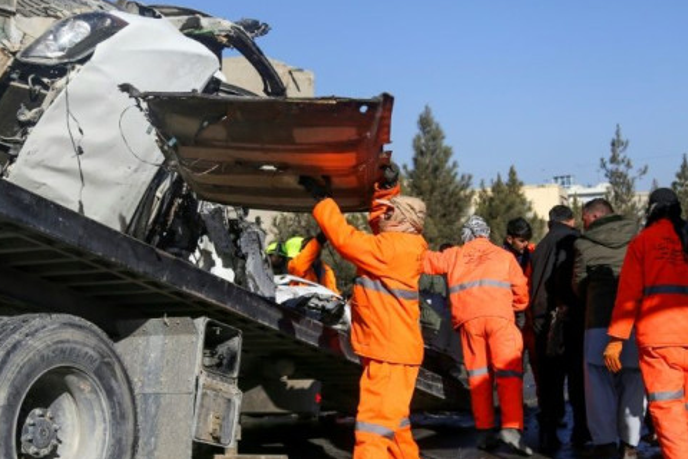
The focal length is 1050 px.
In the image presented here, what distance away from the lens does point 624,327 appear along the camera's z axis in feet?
20.2

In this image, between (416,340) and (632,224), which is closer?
(416,340)

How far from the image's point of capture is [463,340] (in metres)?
7.37

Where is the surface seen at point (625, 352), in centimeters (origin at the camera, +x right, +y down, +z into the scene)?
(183, 80, 689)

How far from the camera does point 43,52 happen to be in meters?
5.40

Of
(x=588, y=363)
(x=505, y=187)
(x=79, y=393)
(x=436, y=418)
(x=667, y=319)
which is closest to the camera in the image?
(x=79, y=393)

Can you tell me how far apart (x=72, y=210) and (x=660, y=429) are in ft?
10.9

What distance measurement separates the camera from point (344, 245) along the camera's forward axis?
5.21 metres

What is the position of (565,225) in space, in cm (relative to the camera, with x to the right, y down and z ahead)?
(172, -3, 820)

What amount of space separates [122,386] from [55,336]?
52 cm

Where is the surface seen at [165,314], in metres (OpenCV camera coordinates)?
(-0.97, 0.46, 5.68)

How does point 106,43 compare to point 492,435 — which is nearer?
point 106,43

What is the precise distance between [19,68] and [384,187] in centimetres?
201

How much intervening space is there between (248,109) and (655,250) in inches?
104

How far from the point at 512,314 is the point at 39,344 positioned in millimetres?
3721

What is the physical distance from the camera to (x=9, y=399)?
429 cm

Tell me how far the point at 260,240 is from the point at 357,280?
1573 mm

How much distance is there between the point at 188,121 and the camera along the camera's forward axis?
201 inches

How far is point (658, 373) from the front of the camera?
589 centimetres

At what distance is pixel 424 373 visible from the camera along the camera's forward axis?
7403 mm

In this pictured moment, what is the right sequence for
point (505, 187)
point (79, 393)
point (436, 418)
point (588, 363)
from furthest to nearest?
point (505, 187) → point (436, 418) → point (588, 363) → point (79, 393)

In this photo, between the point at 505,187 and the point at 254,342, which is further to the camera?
the point at 505,187

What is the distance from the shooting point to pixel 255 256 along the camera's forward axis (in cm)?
668
